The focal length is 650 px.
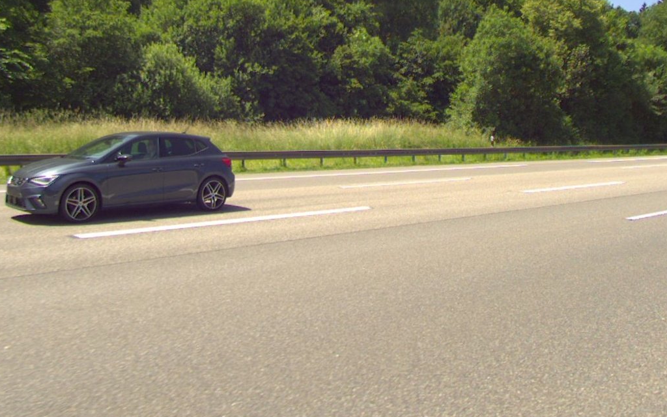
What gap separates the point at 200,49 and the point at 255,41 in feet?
12.4

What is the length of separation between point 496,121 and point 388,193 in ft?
102

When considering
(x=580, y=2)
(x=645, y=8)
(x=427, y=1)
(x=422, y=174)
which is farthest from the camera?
(x=645, y=8)

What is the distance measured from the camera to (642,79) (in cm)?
5520

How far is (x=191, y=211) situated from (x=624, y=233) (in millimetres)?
7089

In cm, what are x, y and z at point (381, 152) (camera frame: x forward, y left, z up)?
(2842, -208, 238)

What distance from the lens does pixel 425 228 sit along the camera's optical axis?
10156mm

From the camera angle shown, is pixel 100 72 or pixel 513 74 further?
pixel 513 74

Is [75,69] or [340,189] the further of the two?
[75,69]

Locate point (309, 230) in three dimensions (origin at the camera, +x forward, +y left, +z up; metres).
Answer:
(9.76, 0.38, -0.31)

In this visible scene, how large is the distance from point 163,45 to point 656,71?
4529 cm

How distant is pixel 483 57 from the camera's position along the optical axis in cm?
4338

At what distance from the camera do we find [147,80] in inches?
1334

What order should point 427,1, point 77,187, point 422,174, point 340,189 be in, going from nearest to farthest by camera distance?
point 77,187, point 340,189, point 422,174, point 427,1

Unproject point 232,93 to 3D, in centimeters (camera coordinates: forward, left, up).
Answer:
(3845, 614, 670)

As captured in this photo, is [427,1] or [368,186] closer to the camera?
[368,186]

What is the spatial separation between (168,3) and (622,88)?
3739 cm

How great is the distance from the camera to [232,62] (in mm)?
38680

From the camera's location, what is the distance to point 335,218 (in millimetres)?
11089

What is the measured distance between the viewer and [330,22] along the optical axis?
159 ft

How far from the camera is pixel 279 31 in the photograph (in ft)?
132

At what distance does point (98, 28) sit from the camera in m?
32.7

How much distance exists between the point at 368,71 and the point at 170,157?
38749mm
